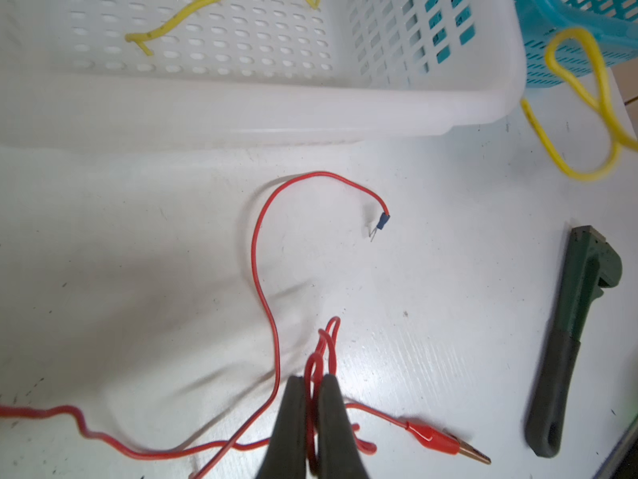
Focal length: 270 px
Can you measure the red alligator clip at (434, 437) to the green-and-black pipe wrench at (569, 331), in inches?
7.0 in.
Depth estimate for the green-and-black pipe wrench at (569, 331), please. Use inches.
10.4 in.
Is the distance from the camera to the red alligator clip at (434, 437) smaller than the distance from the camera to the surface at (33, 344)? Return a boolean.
False
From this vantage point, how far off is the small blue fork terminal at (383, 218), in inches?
8.3 in.
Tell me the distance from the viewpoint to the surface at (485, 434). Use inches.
8.9 in.
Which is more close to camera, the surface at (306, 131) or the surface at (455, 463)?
The surface at (306, 131).
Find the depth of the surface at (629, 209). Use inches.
14.6 in.
